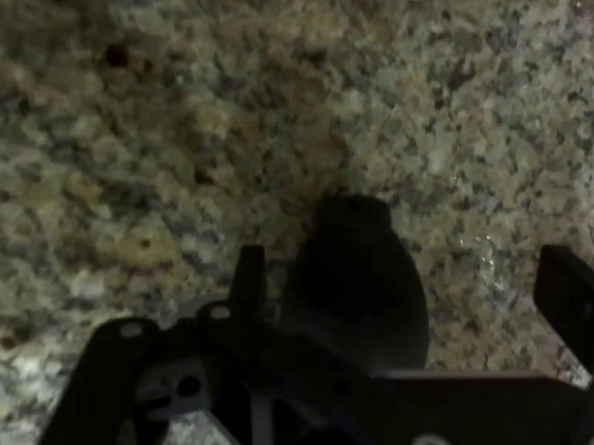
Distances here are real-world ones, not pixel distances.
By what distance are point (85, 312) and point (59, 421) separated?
3.55 inches

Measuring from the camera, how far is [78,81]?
147 mm

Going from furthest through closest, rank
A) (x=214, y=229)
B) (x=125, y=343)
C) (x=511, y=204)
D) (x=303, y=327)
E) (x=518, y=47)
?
(x=511, y=204) → (x=518, y=47) → (x=214, y=229) → (x=303, y=327) → (x=125, y=343)

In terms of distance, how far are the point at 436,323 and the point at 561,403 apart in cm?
15.1

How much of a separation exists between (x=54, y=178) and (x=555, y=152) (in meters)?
0.211

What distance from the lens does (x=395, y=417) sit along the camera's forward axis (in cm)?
7.4

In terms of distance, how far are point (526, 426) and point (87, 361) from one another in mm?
80

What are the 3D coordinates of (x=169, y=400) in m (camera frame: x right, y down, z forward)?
(-0.029, 0.040, 0.114)

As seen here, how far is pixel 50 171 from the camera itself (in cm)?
15.1

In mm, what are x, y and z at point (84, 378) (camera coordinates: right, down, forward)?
(-39, 29, 93)

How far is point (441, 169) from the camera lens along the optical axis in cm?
21.0

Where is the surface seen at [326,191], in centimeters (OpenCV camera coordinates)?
(1.1, -1.2, 19.1)

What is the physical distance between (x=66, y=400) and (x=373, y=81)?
144 mm

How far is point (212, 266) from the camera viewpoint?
18.2 centimetres

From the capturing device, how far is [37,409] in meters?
0.172

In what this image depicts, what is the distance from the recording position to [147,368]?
0.323 feet

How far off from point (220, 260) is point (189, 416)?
0.214 ft

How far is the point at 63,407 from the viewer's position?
87 mm

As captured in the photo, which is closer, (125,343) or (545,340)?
(125,343)

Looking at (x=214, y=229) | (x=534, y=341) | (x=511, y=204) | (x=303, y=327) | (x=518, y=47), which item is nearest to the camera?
(x=303, y=327)

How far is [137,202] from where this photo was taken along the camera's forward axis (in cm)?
16.4

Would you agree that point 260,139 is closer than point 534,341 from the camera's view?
Yes

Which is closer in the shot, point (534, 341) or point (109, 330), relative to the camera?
point (109, 330)
